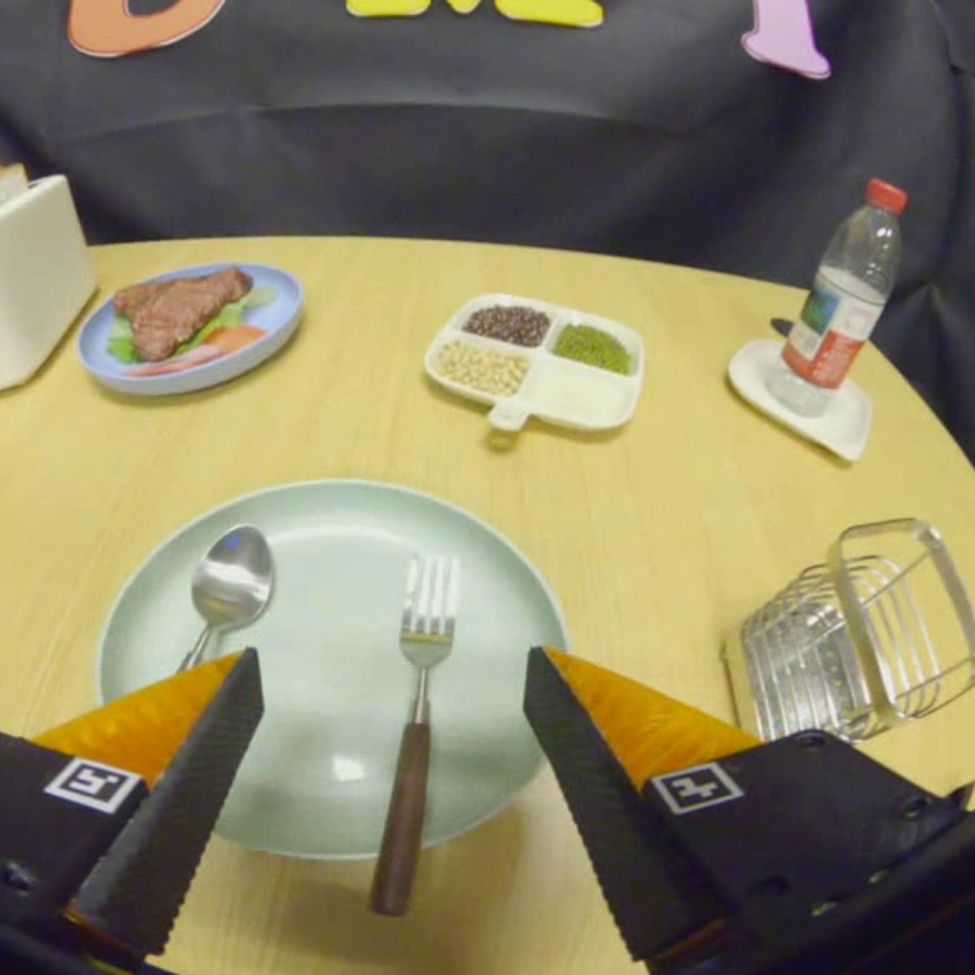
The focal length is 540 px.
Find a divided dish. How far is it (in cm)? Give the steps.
Position in the image: (535, 360)
Edge pixels: (431, 345), (639, 394)
Span in the image = sqrt((639 - 431)^2 + (394 - 345)^2) = 214 px
Physical span ≈ 16.0 cm
Distance = focal length * physical span / span in the image = 540 * 16.0 / 214 = 40.4 cm
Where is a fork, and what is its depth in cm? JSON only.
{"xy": [416, 714], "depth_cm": 18.7}
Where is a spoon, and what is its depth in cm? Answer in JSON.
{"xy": [225, 595], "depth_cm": 22.4}
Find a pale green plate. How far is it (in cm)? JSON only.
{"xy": [333, 547], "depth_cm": 25.8}
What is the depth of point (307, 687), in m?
0.197
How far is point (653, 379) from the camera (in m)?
0.393
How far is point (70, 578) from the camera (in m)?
0.234
